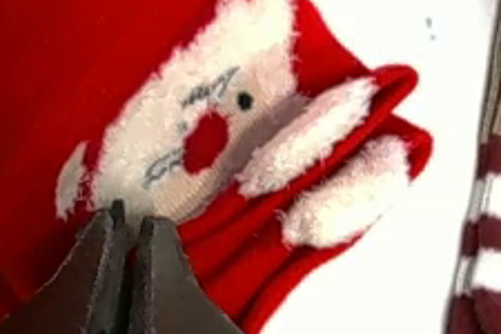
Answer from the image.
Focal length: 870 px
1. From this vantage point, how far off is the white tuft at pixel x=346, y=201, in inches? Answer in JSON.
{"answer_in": 6.1}
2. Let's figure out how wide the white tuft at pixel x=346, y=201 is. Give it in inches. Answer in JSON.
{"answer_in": 0.4}
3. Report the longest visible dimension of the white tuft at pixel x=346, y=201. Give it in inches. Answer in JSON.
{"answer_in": 1.1}
